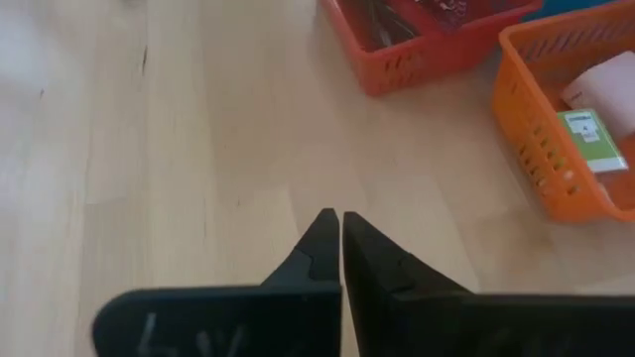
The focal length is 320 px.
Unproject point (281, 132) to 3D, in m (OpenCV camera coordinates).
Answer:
(-0.026, -0.034, 0.235)

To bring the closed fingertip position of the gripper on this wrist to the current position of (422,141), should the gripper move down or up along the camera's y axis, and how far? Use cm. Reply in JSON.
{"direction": "up", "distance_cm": 4.5}

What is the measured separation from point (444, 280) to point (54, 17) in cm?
40.6

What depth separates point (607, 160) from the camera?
6.54 inches

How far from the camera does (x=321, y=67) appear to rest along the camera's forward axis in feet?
0.84

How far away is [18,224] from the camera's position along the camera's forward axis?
21.9 cm

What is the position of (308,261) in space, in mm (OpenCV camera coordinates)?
(-2, 18, 69)

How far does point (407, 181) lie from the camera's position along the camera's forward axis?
0.21 meters

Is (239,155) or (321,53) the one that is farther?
(321,53)

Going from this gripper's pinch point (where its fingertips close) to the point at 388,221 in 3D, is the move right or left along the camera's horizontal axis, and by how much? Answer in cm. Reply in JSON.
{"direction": "right", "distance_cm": 3.4}

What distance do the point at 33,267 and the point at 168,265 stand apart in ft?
0.30

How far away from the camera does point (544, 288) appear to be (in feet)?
0.60

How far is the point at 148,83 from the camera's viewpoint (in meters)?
0.26

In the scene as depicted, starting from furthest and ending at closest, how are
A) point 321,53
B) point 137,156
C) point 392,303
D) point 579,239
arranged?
point 321,53, point 137,156, point 579,239, point 392,303

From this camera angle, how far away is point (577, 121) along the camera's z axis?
0.18m

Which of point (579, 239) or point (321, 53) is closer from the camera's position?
point (579, 239)

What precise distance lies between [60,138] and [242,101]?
14.5cm

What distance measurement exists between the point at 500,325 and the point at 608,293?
20.7cm

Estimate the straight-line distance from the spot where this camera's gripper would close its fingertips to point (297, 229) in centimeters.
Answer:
9.7

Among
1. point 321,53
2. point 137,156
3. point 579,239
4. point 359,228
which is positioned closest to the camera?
point 359,228

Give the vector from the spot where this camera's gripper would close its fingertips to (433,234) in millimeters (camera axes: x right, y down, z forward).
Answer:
(61, 16, 89)

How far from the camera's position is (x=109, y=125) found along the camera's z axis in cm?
24.8

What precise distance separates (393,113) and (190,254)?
16.8cm

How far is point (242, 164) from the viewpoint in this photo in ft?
0.74

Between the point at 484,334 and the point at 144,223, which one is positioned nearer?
the point at 484,334

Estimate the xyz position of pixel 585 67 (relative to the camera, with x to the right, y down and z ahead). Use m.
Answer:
(0.180, -0.075, 0.213)

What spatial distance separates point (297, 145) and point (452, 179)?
0.11 meters
